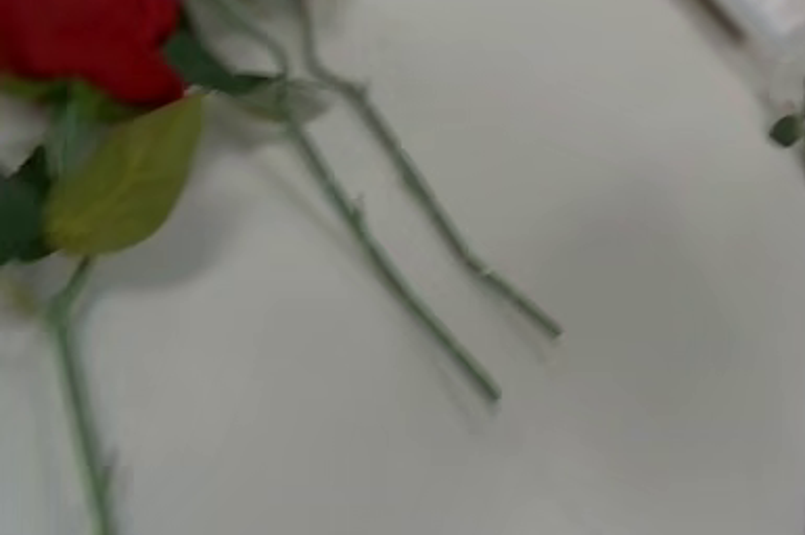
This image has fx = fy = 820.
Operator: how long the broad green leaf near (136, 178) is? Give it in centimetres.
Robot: 6.6 cm
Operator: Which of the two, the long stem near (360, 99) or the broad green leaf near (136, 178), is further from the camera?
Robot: the long stem
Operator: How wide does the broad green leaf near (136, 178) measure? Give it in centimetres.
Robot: 3.5 cm
